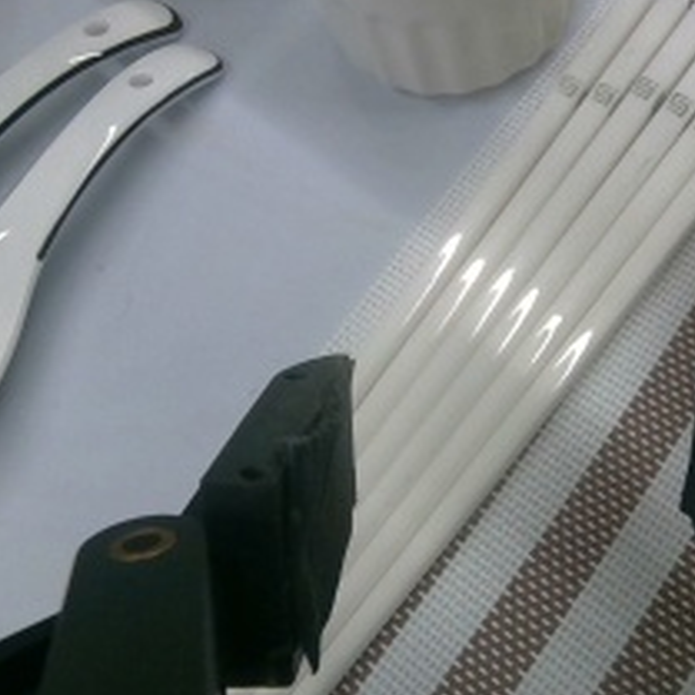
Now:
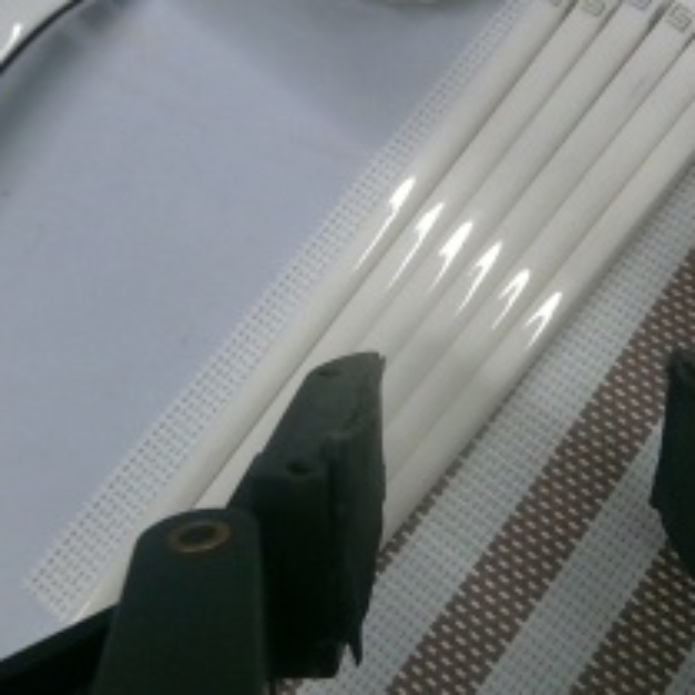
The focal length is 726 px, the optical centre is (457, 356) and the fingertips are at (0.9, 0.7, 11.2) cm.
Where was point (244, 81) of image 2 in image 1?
[303, 165]
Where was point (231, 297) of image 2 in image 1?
[298, 348]
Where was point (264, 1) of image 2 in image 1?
[318, 96]
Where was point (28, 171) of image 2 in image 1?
[120, 248]
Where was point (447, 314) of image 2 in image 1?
[491, 352]
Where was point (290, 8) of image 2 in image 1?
[341, 102]
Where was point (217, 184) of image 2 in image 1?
[282, 253]
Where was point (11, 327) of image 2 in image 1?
[107, 382]
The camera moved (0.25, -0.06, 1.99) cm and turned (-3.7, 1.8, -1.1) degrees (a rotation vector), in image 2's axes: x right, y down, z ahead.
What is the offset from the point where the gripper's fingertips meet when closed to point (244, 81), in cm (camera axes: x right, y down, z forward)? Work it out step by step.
Same point in image 1: (303, 165)
Lens distortion: small
With the camera's turn undone = (303, 165) rotated by (3.7, -1.8, 1.1) degrees = (280, 109)
Disparity in x = 280 - 244 = 36 px
Pixels from centre = 280 - 457 = -177 px
Depth = (focal length * move right - pixels from centre * move ahead) / disparity = (726 * 0.25 - (-177) * 1.99) / 36 = (181.5 - (-352.23)) / 36 = 533.73 / 36 = 14.8 cm
Right of the camera = (x - centre x) * depth / focal length = (244 - 457) * 14.8 / 726 = -4.3 cm
Down from the camera = (y - centre y) * depth / focal length = (81 - 356) * 14.8 / 726 = -5.6 cm
Offset = (right, down, depth) - fingertips = (-4.3, -5.6, 14.8) - (0.9, 0.7, 11.2) = (-5.2, -6.3, 3.6) cm
If I closed now, would that point be between the fingertips? no
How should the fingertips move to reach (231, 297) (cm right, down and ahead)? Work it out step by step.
Same point in image 1: (298, 348)
Lens distortion: small
With the camera's turn undone = (298, 348) rotated by (3.7, -1.8, 1.1) degrees = (274, 297)
Disparity in x = 274 - 231 = 43 px
Pixels from centre = 274 - 457 = -183 px
Depth = (focal length * move right - pixels from centre * move ahead) / disparity = (726 * 0.25 - (-183) * 1.99) / 43 = (181.5 - (-364.17)) / 43 = 545.67 / 43 = 12.7 cm
Right of the camera = (x - centre x) * depth / focal length = (231 - 457) * 12.7 / 726 = -4.0 cm
Down from the camera = (y - centre y) * depth / focal length = (297 - 356) * 12.7 / 726 = -1.0 cm
Offset = (right, down, depth) - fingertips = (-4.0, -1.0, 12.7) - (0.9, 0.7, 11.2) = (-4.9, -1.7, 1.5) cm
If I closed now, would that point be between the fingertips? no
